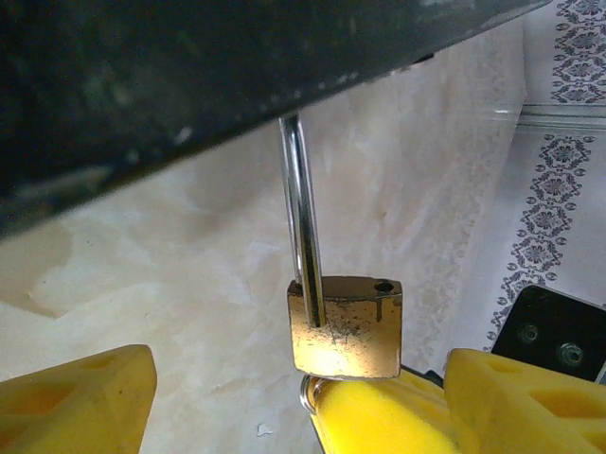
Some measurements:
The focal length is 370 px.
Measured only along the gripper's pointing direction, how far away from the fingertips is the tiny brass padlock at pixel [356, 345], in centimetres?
About 0.6 cm.
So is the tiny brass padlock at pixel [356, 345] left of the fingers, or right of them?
Right.
